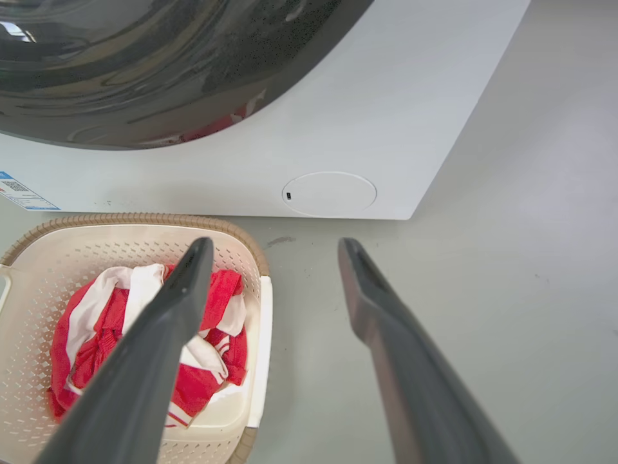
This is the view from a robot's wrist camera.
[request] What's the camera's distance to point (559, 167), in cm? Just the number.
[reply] 53
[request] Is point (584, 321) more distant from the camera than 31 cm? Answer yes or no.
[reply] yes
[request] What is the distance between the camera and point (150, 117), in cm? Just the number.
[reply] 23
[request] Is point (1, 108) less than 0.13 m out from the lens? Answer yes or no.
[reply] no
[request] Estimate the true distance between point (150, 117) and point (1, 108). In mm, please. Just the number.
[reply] 138
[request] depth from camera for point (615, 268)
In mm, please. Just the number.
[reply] 460
